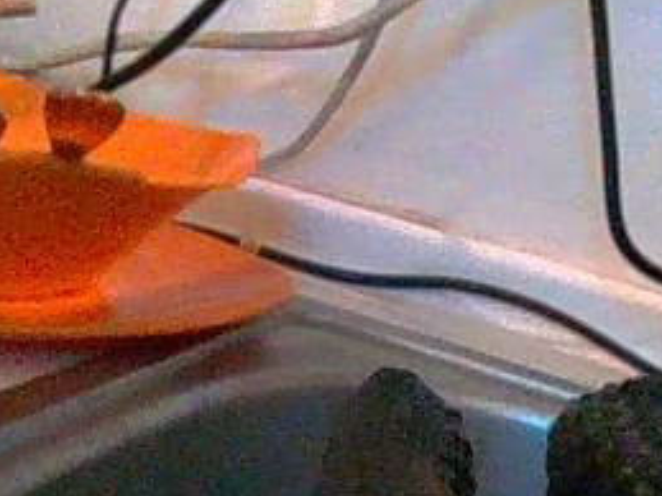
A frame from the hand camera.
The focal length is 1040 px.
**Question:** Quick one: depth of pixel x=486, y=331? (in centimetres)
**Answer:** 46.1 cm

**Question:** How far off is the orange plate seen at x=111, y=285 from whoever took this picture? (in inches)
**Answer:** 15.6 in

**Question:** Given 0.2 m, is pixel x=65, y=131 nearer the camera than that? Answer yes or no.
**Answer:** no

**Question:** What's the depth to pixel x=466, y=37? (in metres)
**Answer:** 0.470 m

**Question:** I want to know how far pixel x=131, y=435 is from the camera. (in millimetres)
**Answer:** 301 mm

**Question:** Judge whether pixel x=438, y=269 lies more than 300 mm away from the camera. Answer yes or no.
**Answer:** yes

